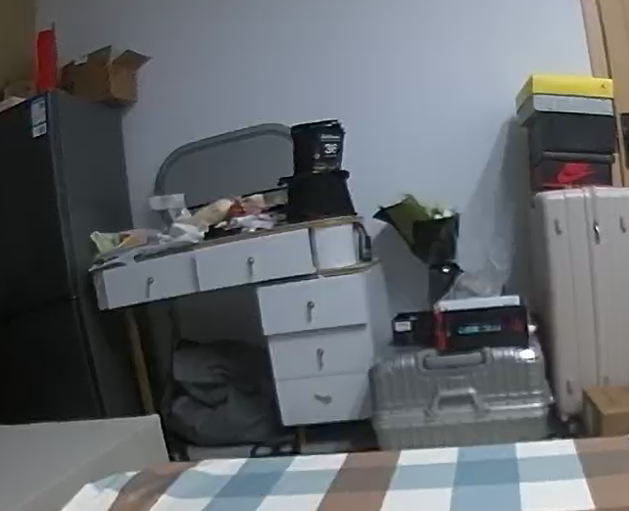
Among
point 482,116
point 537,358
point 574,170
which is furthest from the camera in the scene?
point 482,116

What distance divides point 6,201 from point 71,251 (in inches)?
15.04

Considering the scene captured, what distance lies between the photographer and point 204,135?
7.911 ft

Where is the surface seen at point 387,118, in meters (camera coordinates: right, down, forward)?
(0.253, -0.517, 2.216)

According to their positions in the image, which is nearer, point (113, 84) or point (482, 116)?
point (482, 116)

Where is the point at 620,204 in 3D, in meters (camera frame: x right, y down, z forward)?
(0.840, -0.183, 1.551)

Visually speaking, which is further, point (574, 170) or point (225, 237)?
point (225, 237)

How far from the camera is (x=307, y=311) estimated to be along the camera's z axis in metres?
1.860

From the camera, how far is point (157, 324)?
7.881 feet

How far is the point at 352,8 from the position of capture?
2.230 m

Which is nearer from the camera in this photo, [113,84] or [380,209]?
[380,209]

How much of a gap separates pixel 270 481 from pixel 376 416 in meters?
1.005

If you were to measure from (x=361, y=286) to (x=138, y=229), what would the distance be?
3.164 feet

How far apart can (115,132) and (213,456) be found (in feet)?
4.572

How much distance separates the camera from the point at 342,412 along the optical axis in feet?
6.103

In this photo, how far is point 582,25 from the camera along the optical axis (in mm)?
2008

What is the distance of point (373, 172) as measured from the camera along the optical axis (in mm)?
2242

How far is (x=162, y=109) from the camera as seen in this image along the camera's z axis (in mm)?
2460

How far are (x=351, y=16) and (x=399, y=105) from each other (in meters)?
0.420

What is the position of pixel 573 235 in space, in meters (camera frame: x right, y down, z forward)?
(0.713, -0.081, 1.591)

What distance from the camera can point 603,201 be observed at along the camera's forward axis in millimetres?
1565

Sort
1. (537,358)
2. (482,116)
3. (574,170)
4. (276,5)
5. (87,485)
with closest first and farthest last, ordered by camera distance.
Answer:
(87,485) < (537,358) < (574,170) < (482,116) < (276,5)

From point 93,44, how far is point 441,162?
65.05 inches
